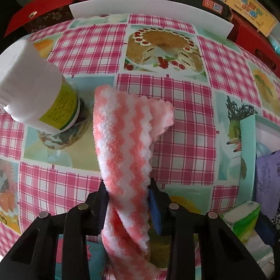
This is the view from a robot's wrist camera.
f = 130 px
The fluffy pink-and-white zigzag cloth at pixel x=125, y=138 — depth? Use cm. Roughly is fine. Don't use digits.

Ten centimetres

Depth estimate for the spot at pixel x=36, y=169, please. Use cm. Roughly is fine. Don't use digits.

Twelve centimetres

Is the spot at pixel x=94, y=233 set back farther from the camera than the spot at pixel x=101, y=104? True or false?

False

What distance is the spot at pixel x=42, y=98 from the camera at? Use cm. Roughly is fine. Don't use digits.

Seven centimetres

Compute the norm of the vector from the fluffy pink-and-white zigzag cloth at pixel x=125, y=138 to the spot at pixel x=42, y=98. Use cm. Roughly is fine. Don't use digits.

Seven centimetres

Give me the depth of the spot at pixel x=106, y=143. Use cm. Roughly is fine. Don't use digits.

Nine centimetres

